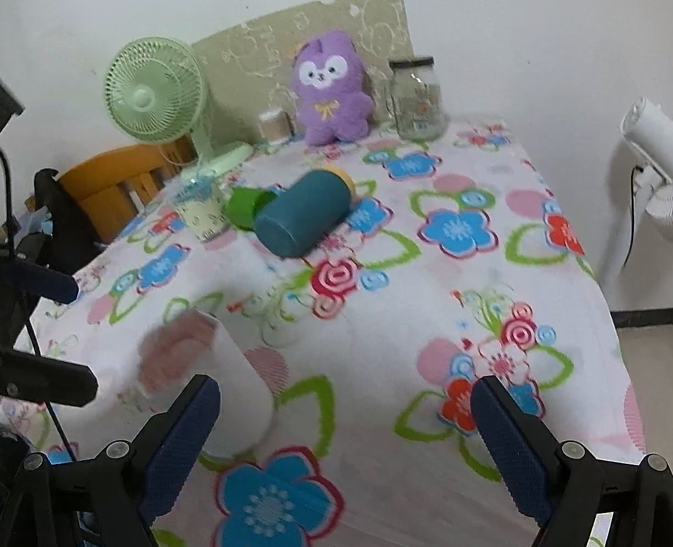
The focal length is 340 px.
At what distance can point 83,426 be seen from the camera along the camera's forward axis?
0.233 metres

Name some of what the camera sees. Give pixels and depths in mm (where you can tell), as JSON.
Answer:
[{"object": "purple plush", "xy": [331, 89], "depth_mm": 529}, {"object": "teal bottle", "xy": [300, 215], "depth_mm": 326}, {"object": "green fan", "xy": [156, 89], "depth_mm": 456}, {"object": "patterned cup", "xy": [199, 210], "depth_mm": 392}, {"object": "glass jar", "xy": [415, 98]}, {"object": "green cup", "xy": [246, 207], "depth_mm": 378}]

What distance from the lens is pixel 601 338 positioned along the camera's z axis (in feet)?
0.619

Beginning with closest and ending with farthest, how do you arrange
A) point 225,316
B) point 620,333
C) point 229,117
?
1. point 225,316
2. point 229,117
3. point 620,333

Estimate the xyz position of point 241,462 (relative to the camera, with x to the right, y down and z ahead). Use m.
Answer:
(-0.063, 0.124, 0.191)

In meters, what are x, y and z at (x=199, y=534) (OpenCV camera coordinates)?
(-0.089, 0.164, 0.153)

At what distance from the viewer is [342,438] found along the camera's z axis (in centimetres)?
19.2

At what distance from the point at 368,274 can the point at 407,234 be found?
0.065 meters

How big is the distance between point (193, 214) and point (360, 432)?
12.90 inches

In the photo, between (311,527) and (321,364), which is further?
(321,364)

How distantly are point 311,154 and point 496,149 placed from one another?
31.4cm

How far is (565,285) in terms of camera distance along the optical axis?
9.23 inches

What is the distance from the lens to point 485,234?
0.306 meters

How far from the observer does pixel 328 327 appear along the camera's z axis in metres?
0.264

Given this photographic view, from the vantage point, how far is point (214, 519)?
0.161 meters

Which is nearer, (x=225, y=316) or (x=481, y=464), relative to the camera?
(x=481, y=464)

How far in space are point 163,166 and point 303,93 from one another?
0.440 m

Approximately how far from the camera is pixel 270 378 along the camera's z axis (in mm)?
240
